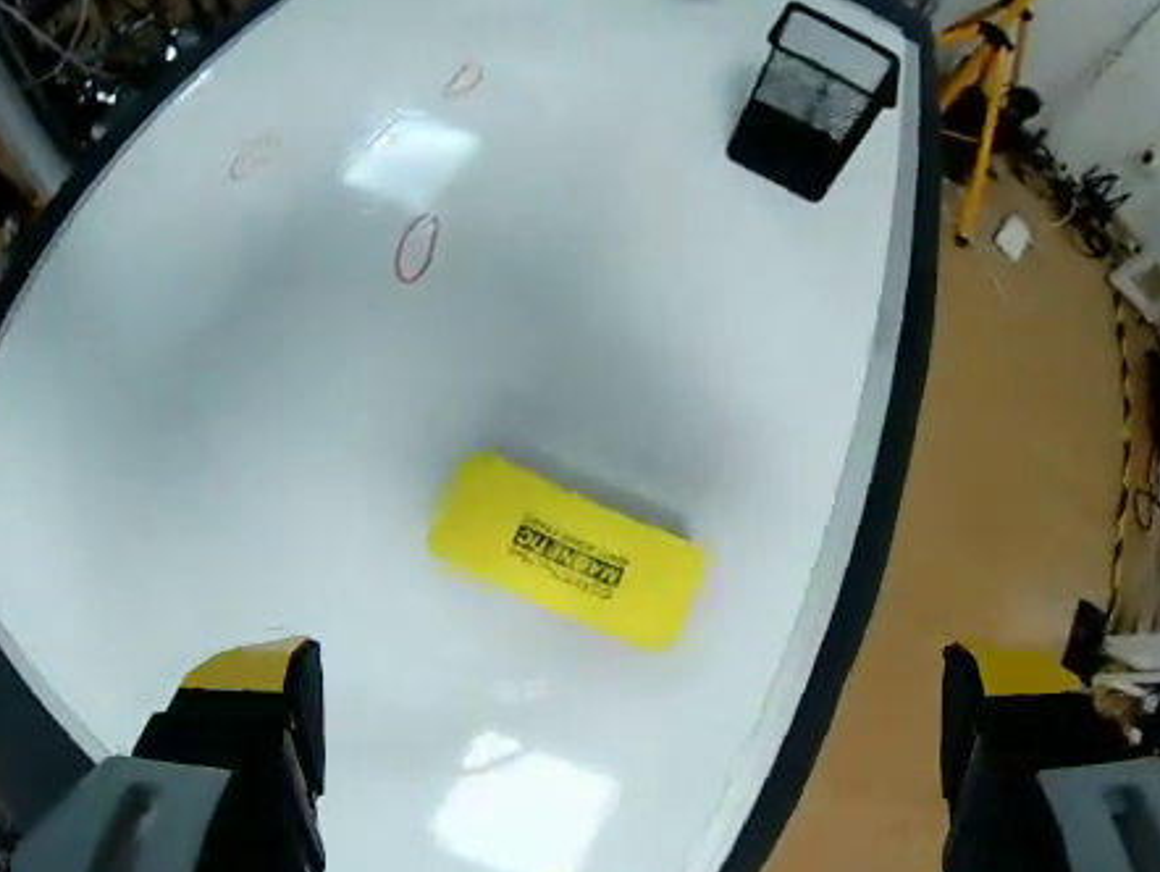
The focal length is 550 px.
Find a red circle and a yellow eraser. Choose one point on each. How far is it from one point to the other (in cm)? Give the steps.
Red circle: at (423, 227), depth ≈ 27.8 cm
Yellow eraser: at (510, 529), depth ≈ 21.1 cm
Offset across the image ≈ 16.2 cm
Depth offset = 27.8 - 21.1 = 6.7 cm
Straight-line distance = sqrt(offset across the image^2 + depth offset^2) = sqrt(16.2^2 + 6.7^2) = 17.5 cm
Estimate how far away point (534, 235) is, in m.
0.29
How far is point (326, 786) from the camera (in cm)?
18.1
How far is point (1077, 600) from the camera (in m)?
1.17
